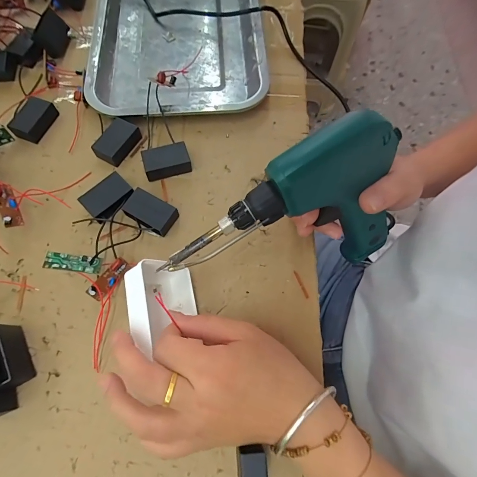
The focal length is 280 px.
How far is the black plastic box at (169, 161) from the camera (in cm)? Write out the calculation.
Edges: (143, 167), (189, 155)
Real size ≈ 5.0 cm
Size in pixels = sqrt((189 - 143)^2 + (167 - 155)^2) = 48 px
Distance from the camera = focal length * real size / size in pixels = 280 * 5.0 / 48 = 29.2 cm
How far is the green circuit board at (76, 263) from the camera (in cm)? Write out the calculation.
Edges: (44, 259), (101, 266)
Real size ≈ 4.8 cm
Size in pixels = sqrt((101 - 44)^2 + (266 - 259)^2) = 57 px
Distance from the camera = focal length * real size / size in pixels = 280 * 4.8 / 57 = 23.6 cm
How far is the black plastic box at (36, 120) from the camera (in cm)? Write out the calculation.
Edges: (47, 100), (18, 138)
Real size ≈ 5.3 cm
Size in pixels = sqrt((47 - 18)^2 + (138 - 100)^2) = 48 px
Distance from the camera = focal length * real size / size in pixels = 280 * 5.3 / 48 = 30.9 cm
